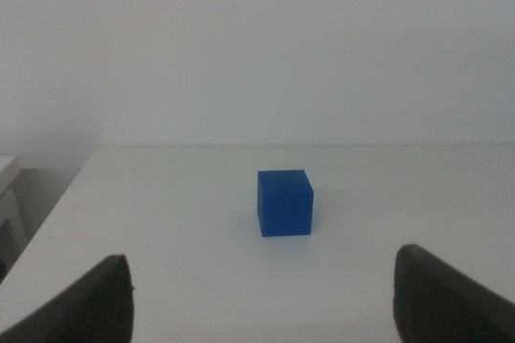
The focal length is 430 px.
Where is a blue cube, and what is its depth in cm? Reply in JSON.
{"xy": [284, 203], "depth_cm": 41.6}
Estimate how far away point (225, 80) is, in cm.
60.7
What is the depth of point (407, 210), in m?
0.486
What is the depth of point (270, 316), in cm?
34.0
